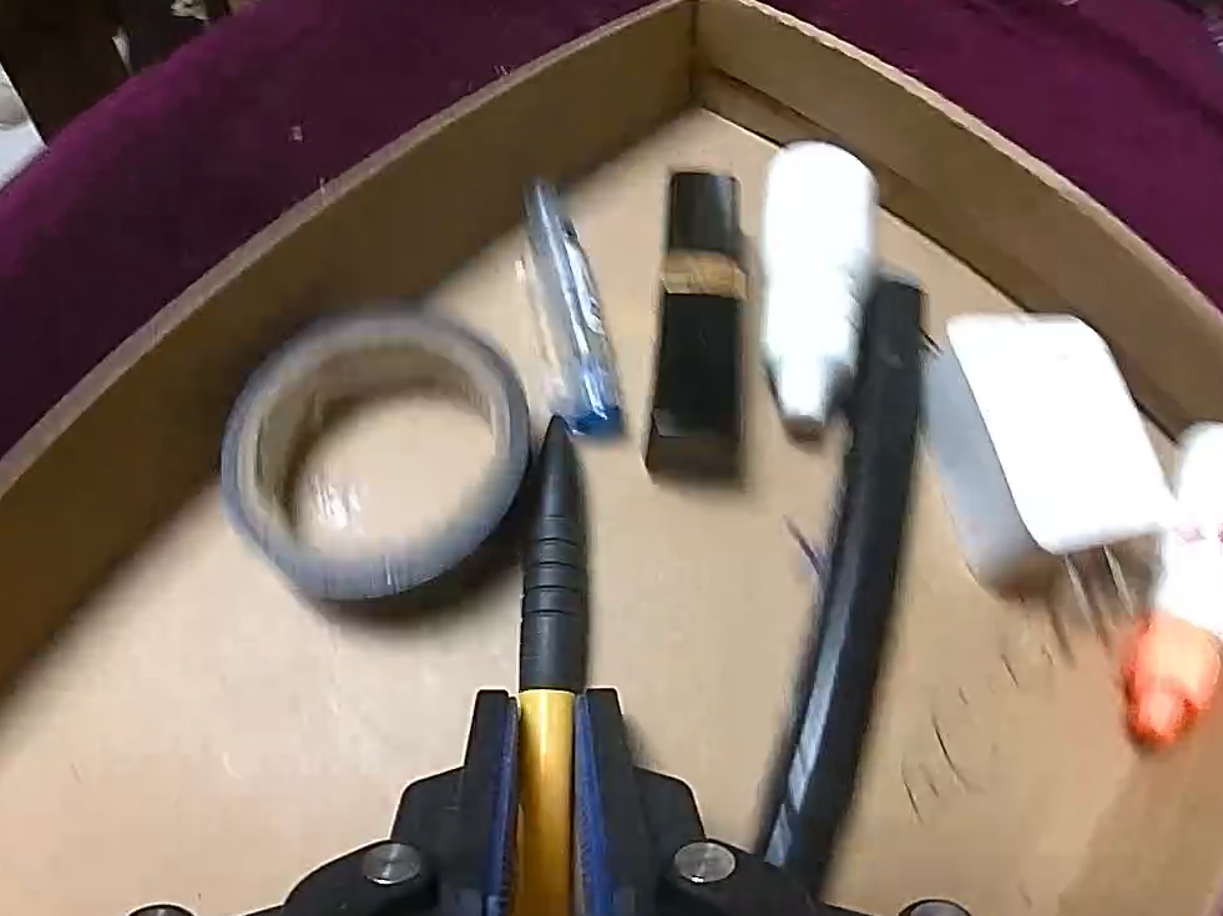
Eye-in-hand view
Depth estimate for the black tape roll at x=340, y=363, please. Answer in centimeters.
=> 14.5 cm
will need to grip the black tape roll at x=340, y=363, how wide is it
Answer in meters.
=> 0.055 m
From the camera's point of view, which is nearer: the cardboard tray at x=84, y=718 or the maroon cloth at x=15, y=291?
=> The cardboard tray
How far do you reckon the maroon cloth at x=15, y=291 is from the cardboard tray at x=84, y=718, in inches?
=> 4.9 in
